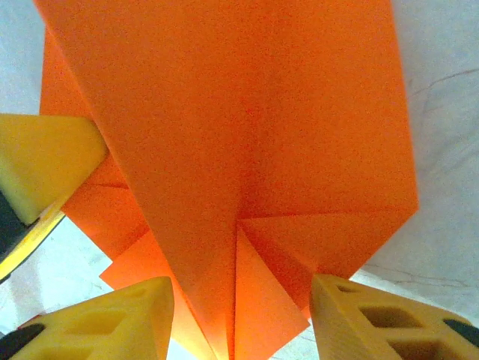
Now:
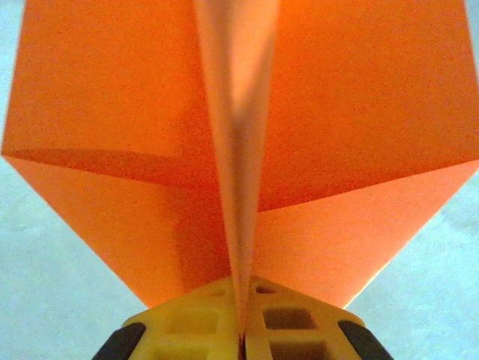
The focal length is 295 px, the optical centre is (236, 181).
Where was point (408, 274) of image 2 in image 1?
out of view
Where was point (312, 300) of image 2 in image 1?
on the gripper
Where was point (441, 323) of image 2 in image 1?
out of view
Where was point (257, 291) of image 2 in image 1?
on the gripper
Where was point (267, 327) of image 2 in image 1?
on the gripper
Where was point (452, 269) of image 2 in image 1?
out of view
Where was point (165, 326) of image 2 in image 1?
on the gripper
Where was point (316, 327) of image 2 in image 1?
on the gripper
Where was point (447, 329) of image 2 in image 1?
out of view
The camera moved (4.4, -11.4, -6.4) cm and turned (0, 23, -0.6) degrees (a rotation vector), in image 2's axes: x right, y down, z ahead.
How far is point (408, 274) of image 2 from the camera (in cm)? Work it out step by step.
In image 1: out of view, so can't triangulate
Depth by eye ≈ 12.3 cm
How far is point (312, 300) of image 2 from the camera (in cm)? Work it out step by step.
In image 1: it moves with the camera, so can't triangulate
Depth by eye ≈ 7.2 cm
